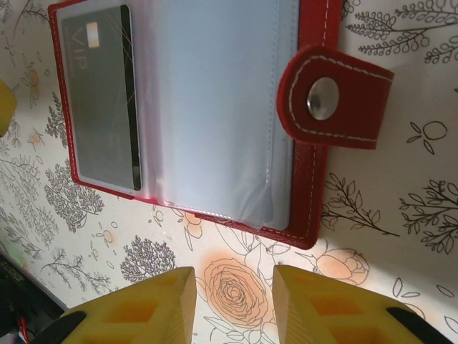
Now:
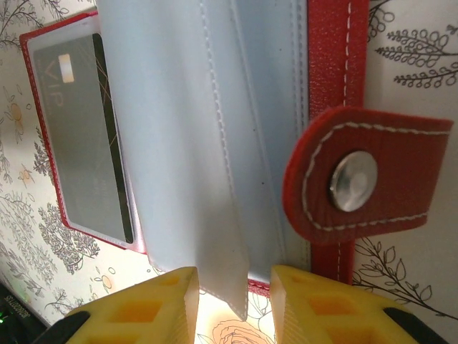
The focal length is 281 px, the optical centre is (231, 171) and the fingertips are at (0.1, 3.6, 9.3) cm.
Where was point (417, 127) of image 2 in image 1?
[367, 69]
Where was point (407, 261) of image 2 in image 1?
[363, 191]
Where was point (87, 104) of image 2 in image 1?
[110, 67]
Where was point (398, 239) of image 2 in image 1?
[357, 174]
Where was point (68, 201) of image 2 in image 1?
[81, 156]
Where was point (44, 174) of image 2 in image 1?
[56, 136]
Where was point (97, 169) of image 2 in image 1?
[113, 125]
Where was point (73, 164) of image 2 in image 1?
[89, 122]
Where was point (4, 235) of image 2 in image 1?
[5, 199]
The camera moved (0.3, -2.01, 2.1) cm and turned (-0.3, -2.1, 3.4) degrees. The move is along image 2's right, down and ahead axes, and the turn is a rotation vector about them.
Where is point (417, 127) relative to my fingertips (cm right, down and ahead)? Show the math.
Match in image 1: (367, 69)
Lens distortion: small
Without the rotation = (367, 69) rotated by (0.3, 2.1, -3.4) degrees = (374, 57)
Disparity in y = 57 − 127 = -70 px
Pixels from centre = 57 − 171 = -114 px
Depth = (focal length × move down − pixels from centre × move ahead) / disparity = (281 × (-2.01) − (-114) × 2.1) / (-70) = (-564.81 − (-239.4)) / (-70) = -325.41 / (-70) = 4.6 cm
Right of the camera = (x − centre x) × depth / focal length = (417 − 231) × 4.6 / 281 = 3.0 cm
Down from the camera = (y − centre y) × depth / focal length = (127 − 171) × 4.6 / 281 = -0.7 cm
Offset = (right, down, depth) − fingertips = (3.0, -0.7, 4.6) − (0.1, 3.6, 9.3) = (2.9, -4.3, -4.7) cm
Would closing now pinch that exact spot? no
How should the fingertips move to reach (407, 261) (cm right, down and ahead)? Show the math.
Match in image 1: (363, 191)
Lens distortion: small
Without the rotation = (363, 191) rotated by (0.3, 2.1, -3.4) degrees = (377, 182)
Disparity in y = 182 − 261 = -79 px
Pixels from centre = 182 − 171 = 11 px
Depth = (focal length × move down − pixels from centre × move ahead) / disparity = (281 × (-2.01) − 11 × 2.1) / (-79) = (-564.81 − 23.1) / (-79) = -587.91 / (-79) = 7.4 cm
Right of the camera = (x − centre x) × depth / focal length = (407 − 231) × 7.4 / 281 = 4.6 cm
Down from the camera = (y − centre y) × depth / focal length = (261 − 171) × 7.4 / 281 = 2.4 cm
Offset = (right, down, depth) − fingertips = (4.6, 2.4, 7.4) − (0.1, 3.6, 9.3) = (4.5, -1.2, -1.9) cm
Would closing now pinch that exact spot? maybe
